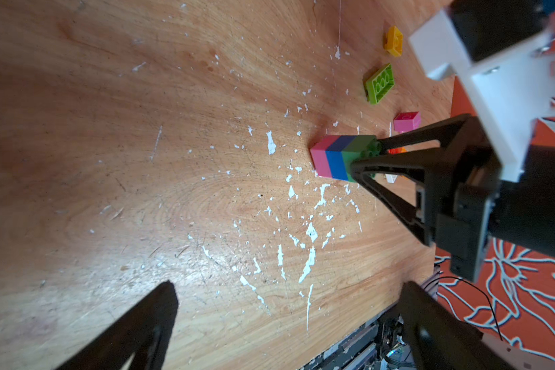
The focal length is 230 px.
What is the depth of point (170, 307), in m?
0.093
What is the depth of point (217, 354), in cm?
18.5
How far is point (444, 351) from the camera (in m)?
0.068
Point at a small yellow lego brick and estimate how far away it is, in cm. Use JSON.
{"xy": [395, 37], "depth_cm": 34.0}
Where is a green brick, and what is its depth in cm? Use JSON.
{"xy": [379, 84], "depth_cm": 31.6}
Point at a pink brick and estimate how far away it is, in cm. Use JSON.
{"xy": [318, 151], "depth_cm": 23.0}
